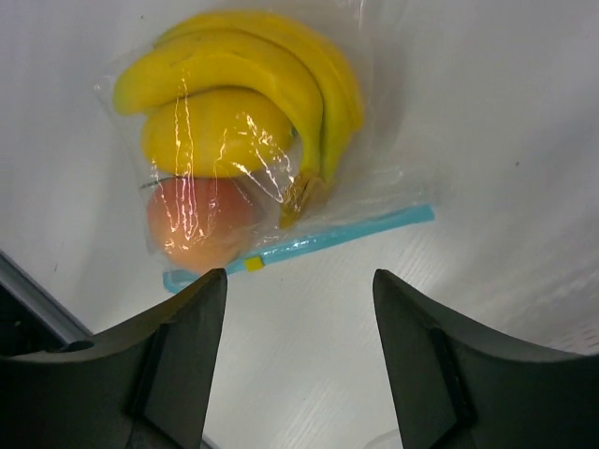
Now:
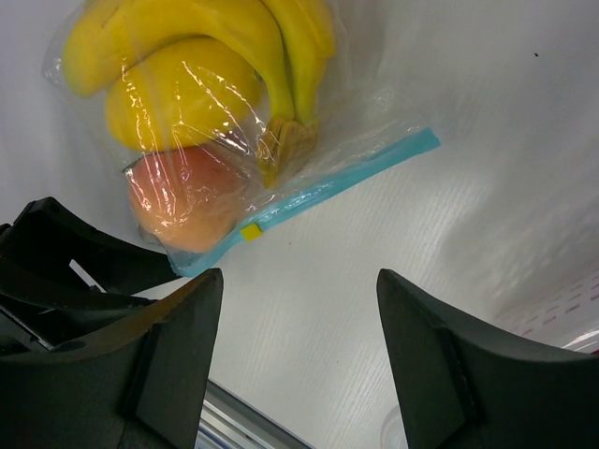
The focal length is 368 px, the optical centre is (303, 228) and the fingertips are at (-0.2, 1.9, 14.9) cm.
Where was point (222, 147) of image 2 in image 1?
[251, 186]
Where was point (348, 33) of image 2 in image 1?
[375, 114]
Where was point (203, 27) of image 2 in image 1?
[258, 85]
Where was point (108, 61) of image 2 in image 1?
[161, 92]
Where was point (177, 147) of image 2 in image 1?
[212, 177]
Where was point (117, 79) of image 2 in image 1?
[161, 107]
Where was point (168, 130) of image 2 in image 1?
[203, 161]
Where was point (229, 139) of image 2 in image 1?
[258, 181]
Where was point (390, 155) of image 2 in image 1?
[392, 220]
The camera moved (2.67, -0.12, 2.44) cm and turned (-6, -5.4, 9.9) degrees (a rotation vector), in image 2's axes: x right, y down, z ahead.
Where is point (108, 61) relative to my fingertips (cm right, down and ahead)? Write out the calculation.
Match in image 1: (161, 92)
Lens distortion: small
With the camera's turn undone = (161, 92) rotated by (6, 5.4, -9.9) degrees = (170, 76)
Shift in x = 170 - 108 = 62 px
Pixels from centre = 170 - 303 = -133 px
Depth = (focal length * move right - pixels from centre * move ahead) / shift = (368 * 2.67 - (-133) * 2.44) / 62 = (982.56 - (-324.52)) / 62 = 1307.08 / 62 = 21.1 cm
Right of the camera ≈ -11.4 cm
Down from the camera ≈ -9.7 cm
From the fingertips = (right, down, depth) - fingertips = (-11.4, -9.7, 21.1) - (-0.2, 1.9, 14.9) = (-11.2, -11.6, 6.2) cm
Is that point where the fingertips would close? no
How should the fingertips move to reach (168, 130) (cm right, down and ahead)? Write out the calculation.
Match in image 1: (203, 161)
Lens distortion: small
With the camera's turn undone = (203, 161) rotated by (6, 5.4, -9.9) degrees = (224, 138)
Shift in x = 224 - 168 = 56 px
Pixels from centre = 224 - 303 = -79 px
Depth = (focal length * move right - pixels from centre * move ahead) / shift = (368 * 2.67 - (-79) * 2.44) / 56 = (982.56 - (-192.76)) / 56 = 1175.32 / 56 = 21.0 cm
Right of the camera = (x - centre x) * depth / focal length = (168 - 303) * 21.0 / 368 = -7.7 cm
Down from the camera = (y - centre y) * depth / focal length = (130 - 228) * 21.0 / 368 = -5.6 cm
From the fingertips = (right, down, depth) - fingertips = (-7.7, -5.6, 21.0) - (-0.2, 1.9, 14.9) = (-7.5, -7.5, 6.1) cm
Is that point where the fingertips would close? no
